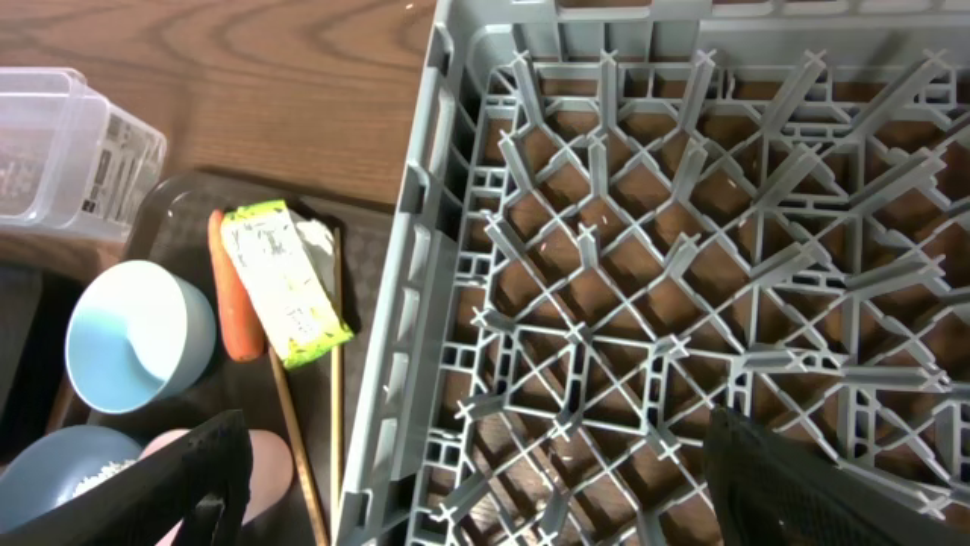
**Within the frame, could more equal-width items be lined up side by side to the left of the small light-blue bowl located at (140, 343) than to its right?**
no

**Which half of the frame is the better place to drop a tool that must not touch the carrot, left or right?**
right

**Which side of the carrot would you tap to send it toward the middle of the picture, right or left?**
left

